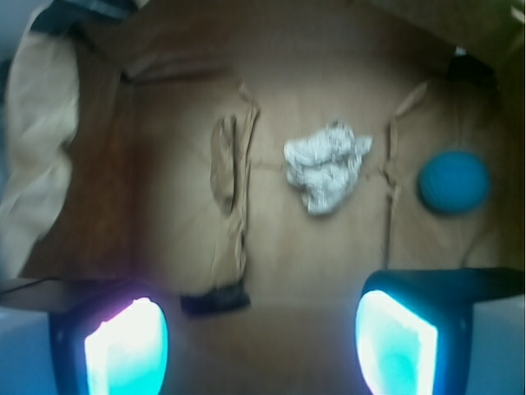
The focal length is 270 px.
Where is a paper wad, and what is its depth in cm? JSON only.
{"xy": [327, 164], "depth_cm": 15.3}
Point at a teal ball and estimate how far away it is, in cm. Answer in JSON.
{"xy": [454, 181], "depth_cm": 15.5}
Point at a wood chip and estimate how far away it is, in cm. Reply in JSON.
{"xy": [224, 162], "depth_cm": 17.3}
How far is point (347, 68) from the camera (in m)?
0.188
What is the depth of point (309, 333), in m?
0.189
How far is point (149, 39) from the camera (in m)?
0.166
